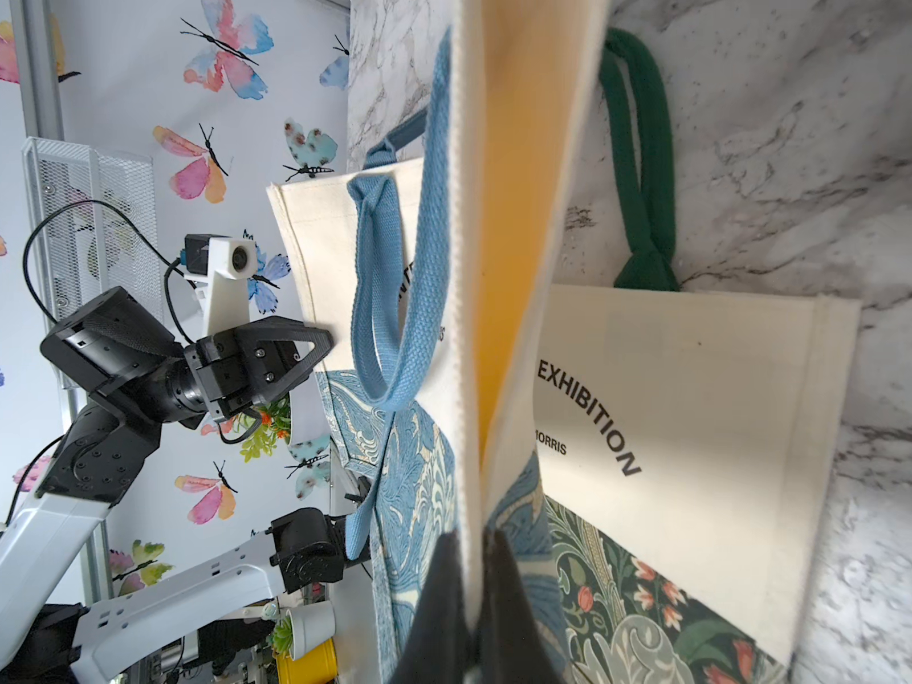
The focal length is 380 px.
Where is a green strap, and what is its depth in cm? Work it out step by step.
Pixel: (646, 200)
Edges: (613, 161), (672, 157)
Apparent span = √((672 − 613)² + (161 − 157)²) = 59 px
Physical span ≈ 3.1 cm
Depth = focal length × physical span ÷ apparent span = 380 × 3.1 ÷ 59 = 20.0 cm
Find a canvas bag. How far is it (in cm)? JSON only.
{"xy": [486, 497], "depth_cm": 8.1}
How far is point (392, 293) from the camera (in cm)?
27.3
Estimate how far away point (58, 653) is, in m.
0.373
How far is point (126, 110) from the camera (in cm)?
55.8
